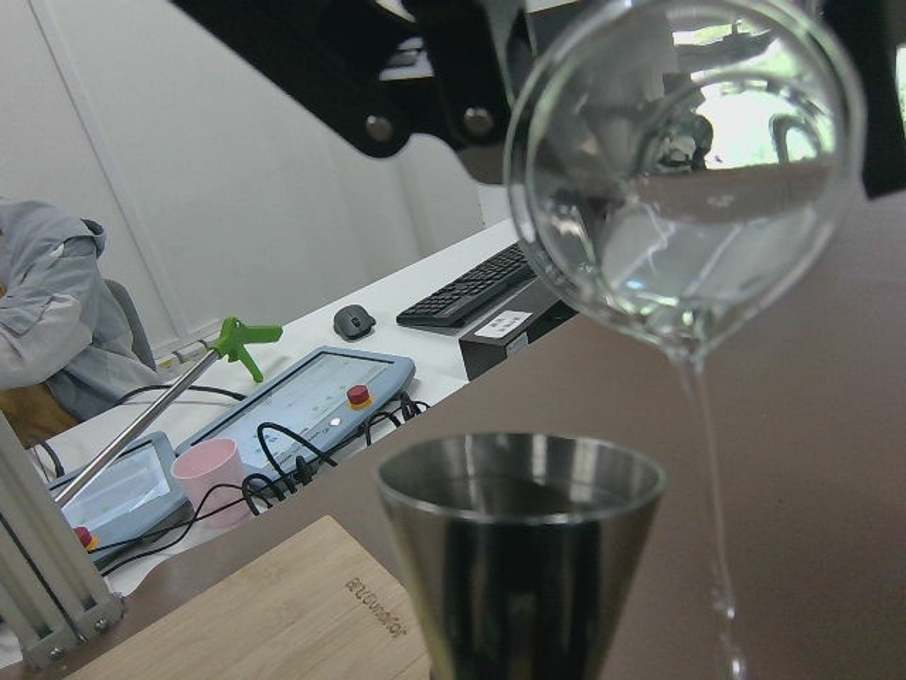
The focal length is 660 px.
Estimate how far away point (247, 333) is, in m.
1.075
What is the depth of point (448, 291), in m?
1.218
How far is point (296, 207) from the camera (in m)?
2.598
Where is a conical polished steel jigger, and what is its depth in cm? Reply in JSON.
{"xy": [520, 530], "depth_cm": 9.0}
